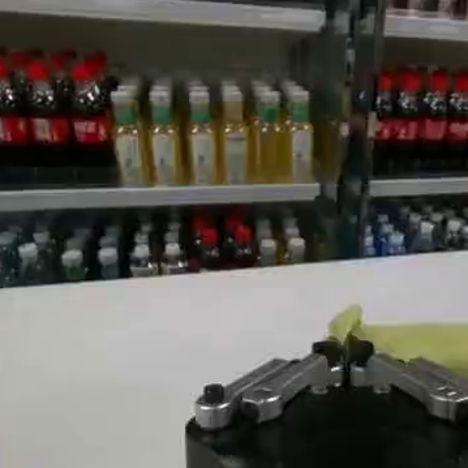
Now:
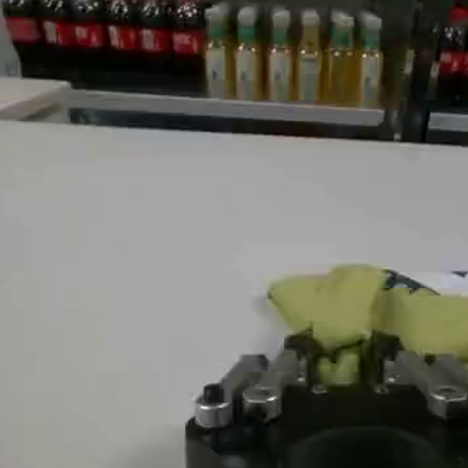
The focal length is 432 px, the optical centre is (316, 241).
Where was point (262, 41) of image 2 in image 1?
[180, 121]
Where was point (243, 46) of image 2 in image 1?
[158, 128]
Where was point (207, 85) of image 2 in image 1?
[121, 173]
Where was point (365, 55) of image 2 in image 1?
[294, 129]
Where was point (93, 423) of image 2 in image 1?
out of view
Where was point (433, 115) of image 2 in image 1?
[371, 183]
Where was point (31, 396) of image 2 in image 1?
out of view
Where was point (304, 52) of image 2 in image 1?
[228, 131]
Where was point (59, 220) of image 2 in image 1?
out of view
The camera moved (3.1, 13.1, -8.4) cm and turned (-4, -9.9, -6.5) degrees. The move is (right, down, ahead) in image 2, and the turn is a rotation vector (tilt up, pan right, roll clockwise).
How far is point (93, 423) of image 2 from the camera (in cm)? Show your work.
Match in image 1: out of view, so can't triangulate
Depth by eye ~ 18.2 cm
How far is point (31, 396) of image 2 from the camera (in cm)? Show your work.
Match in image 1: out of view, so can't triangulate
Depth by eye ~ 19.1 cm
